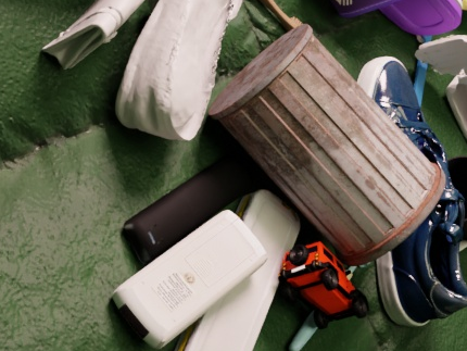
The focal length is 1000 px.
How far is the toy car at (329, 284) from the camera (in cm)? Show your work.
Edge pixels: (297, 243), (360, 317)
Real span ≈ 9.0 cm
Apparent span = √((360 − 297)² + (317 − 243)²) = 97 px
Depth = focal length × real span ÷ apparent span = 1000 × 9.0 ÷ 97 = 92.8 cm
